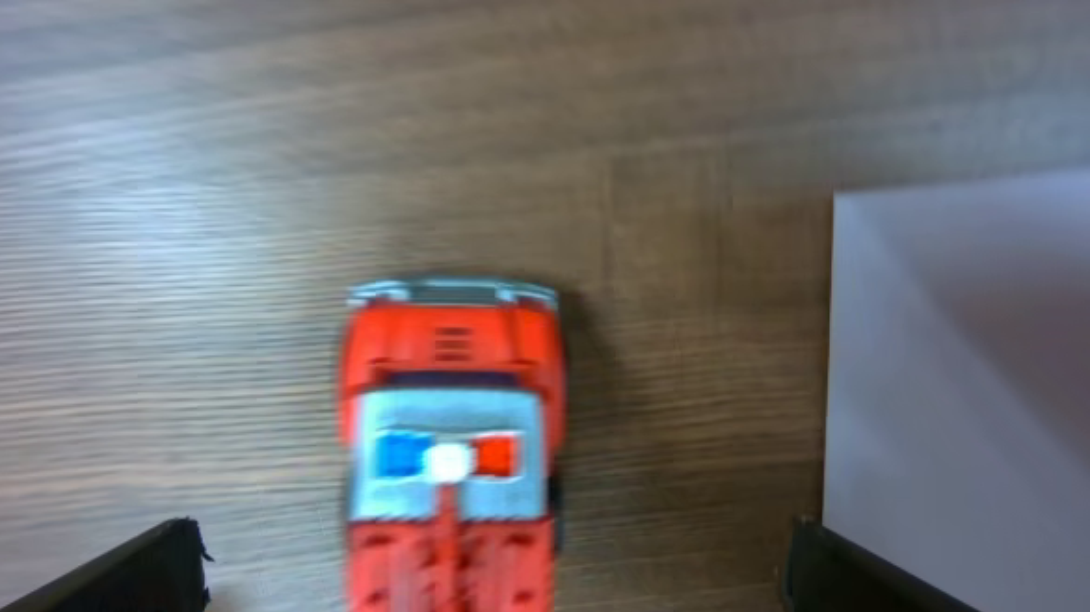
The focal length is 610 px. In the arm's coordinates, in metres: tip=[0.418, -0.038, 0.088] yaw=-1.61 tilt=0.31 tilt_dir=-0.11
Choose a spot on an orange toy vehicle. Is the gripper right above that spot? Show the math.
Orange toy vehicle: pixel (451, 400)
Where the gripper would land: (487, 473)
Offset right in the picture ≈ -0.008 m
Offset up in the picture ≈ 0.015 m
Picture right, in the arm's axes = (cos(yaw), sin(yaw)) = (cos(-1.61), sin(-1.61)) = (-0.039, -0.999)
Picture up, in the arm's axes = (-sin(yaw), cos(yaw)) = (0.999, -0.039)
Move = offset right × picture right + offset up × picture up = -0.008 × (-0.039, -0.999) + 0.015 × (0.999, -0.039) = (0.015, 0.007) m
New position = tip + move = (0.418, -0.038) + (0.015, 0.007) = (0.433, -0.031) m
Distance to move = √(0.015² + 0.007²) = 0.017 m
Lined up (within 0.02 m)? 0.017 < 0.02, so yes
